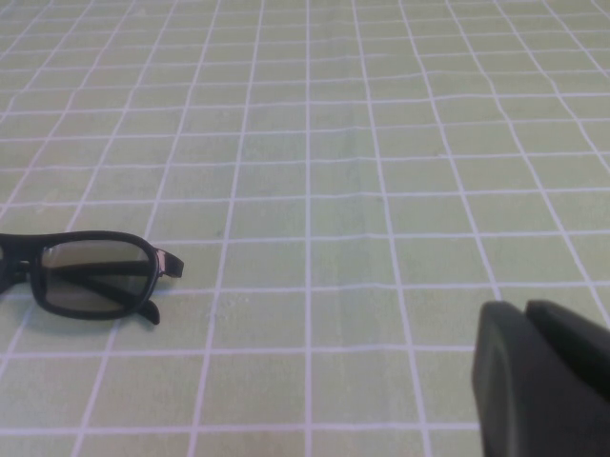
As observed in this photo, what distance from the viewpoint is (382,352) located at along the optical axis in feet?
0.964

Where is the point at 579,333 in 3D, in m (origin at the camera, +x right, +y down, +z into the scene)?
(0.047, 0.016, 0.100)

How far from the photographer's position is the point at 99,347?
0.305 m

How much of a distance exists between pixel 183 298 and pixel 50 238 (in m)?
0.090

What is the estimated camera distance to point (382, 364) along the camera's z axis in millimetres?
289

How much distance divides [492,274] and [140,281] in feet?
0.659

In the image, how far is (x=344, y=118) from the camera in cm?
47.4

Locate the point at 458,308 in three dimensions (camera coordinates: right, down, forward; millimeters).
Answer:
(84, 37, 314)

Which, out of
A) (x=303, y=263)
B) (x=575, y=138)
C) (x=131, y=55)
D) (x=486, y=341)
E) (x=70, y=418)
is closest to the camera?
(x=486, y=341)

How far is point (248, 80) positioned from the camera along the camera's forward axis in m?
0.532

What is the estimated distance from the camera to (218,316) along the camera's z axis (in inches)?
12.49

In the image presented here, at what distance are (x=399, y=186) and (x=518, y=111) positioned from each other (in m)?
0.142

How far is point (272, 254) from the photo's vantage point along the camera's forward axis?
35.3 cm

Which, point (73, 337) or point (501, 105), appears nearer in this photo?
point (73, 337)

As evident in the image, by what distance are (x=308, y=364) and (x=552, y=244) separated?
16.9cm

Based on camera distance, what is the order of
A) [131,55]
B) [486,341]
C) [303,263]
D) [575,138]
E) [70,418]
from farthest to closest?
[131,55], [575,138], [303,263], [70,418], [486,341]

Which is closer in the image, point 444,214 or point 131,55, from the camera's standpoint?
point 444,214

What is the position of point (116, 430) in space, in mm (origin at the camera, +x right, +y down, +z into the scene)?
(-85, 87, 268)

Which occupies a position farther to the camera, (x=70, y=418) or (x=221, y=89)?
(x=221, y=89)

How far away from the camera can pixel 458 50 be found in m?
0.559

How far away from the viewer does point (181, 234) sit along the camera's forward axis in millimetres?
371

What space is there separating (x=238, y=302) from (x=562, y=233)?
0.659ft

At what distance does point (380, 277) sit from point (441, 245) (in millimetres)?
48
